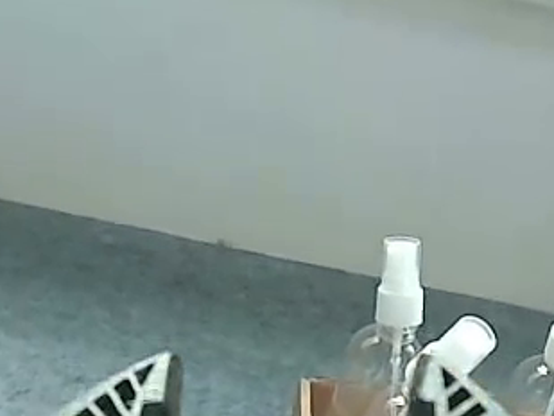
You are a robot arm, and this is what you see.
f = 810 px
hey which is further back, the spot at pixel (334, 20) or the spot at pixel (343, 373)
the spot at pixel (334, 20)

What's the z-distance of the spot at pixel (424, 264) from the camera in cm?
63.8 centimeters

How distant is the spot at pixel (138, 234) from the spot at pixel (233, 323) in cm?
12.4 centimeters

